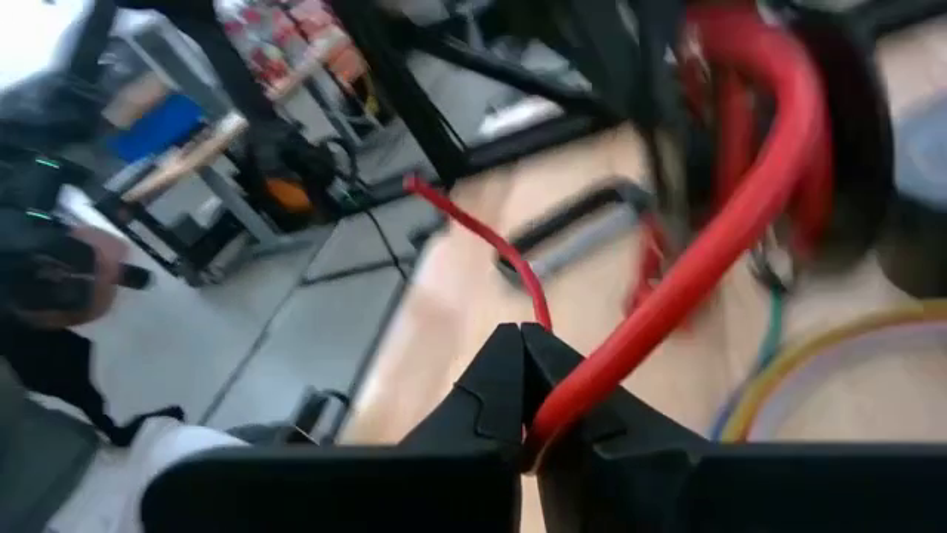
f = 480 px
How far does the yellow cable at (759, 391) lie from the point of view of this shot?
Around 25.8 centimetres.
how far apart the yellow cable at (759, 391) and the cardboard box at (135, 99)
Around 367.2 centimetres.
